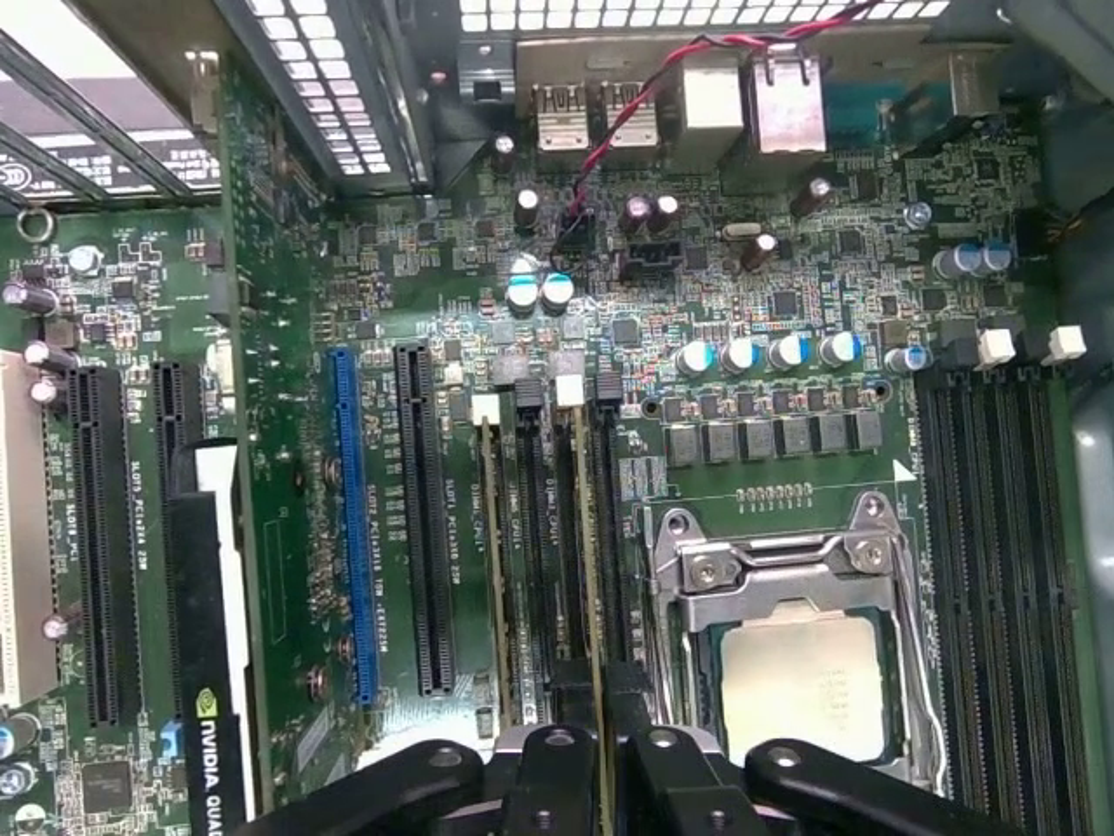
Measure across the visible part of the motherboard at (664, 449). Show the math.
Actual size: about 28.2 cm
Edges: (32, 452), (1069, 448)
Size in pixels = sqrt((1069 - 32)^2 + (452 - 448)^2) = 1037 px
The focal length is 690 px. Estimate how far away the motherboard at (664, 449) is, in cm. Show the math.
Depth = focal length * actual size / size in pixels = 690 * 28.2 / 1037 = 18.8 cm
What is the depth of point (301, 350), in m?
0.15
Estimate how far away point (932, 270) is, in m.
0.20
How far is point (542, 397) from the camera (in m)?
0.17
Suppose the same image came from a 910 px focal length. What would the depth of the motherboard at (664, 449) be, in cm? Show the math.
Depth = focal length * actual size / size in pixels = 910 * 28.2 / 1037 = 24.7 cm
